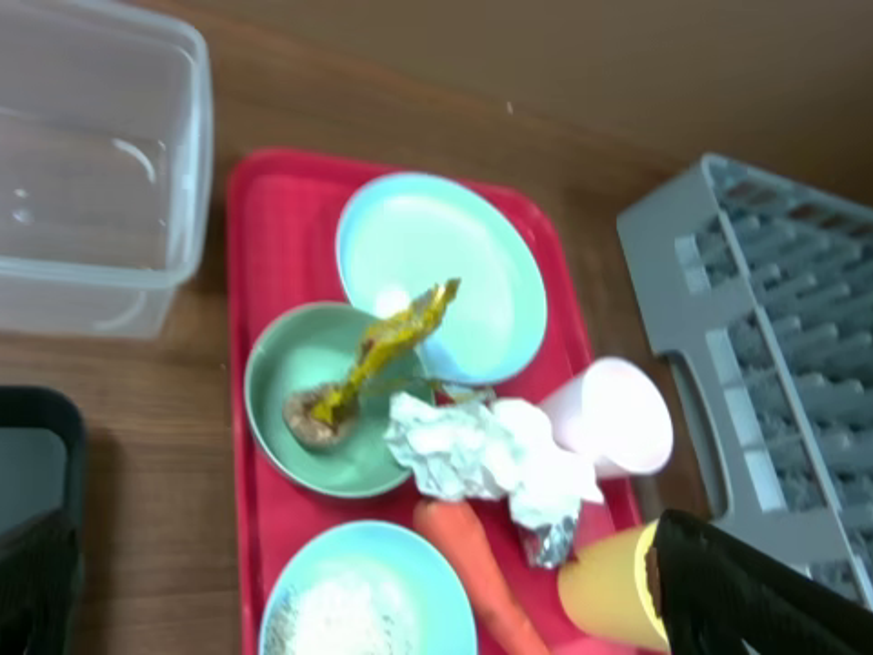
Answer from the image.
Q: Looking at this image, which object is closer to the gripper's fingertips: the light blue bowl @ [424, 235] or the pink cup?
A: The pink cup.
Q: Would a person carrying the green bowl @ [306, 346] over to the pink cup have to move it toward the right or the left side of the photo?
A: Right.
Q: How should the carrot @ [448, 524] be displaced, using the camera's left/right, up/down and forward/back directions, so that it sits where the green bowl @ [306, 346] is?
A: 88 mm left, 105 mm up, 36 mm forward.
